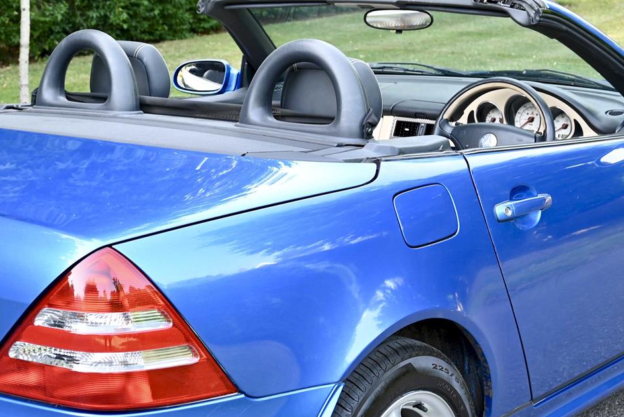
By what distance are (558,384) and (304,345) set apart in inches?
46.4

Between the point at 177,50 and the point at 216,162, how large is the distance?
1177 centimetres

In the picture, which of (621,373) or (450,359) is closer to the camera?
(450,359)

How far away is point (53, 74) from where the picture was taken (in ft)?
12.3

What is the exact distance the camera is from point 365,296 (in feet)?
8.41

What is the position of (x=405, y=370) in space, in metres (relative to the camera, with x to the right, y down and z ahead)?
(0.21, 0.36, 2.66)

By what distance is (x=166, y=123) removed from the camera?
326 cm

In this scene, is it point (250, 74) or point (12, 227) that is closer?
point (12, 227)

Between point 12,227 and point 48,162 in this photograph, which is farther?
point 48,162

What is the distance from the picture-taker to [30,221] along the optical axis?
2337 mm

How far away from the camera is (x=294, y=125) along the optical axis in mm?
3095

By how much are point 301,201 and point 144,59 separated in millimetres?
1385

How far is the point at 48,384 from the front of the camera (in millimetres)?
2218

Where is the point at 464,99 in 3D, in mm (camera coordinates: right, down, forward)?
(476, -342, 3799)

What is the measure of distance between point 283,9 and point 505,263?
1282mm

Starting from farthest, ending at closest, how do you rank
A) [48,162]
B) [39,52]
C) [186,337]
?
[39,52] → [48,162] → [186,337]

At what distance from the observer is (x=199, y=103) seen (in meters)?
3.60

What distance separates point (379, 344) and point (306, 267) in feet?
0.92

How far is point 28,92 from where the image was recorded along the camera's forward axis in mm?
10218

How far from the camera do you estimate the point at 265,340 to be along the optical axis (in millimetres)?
2363

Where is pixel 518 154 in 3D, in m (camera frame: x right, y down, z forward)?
(0.54, -0.14, 3.16)

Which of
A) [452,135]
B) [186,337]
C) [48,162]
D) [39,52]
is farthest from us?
[39,52]

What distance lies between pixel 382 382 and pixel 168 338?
57 cm
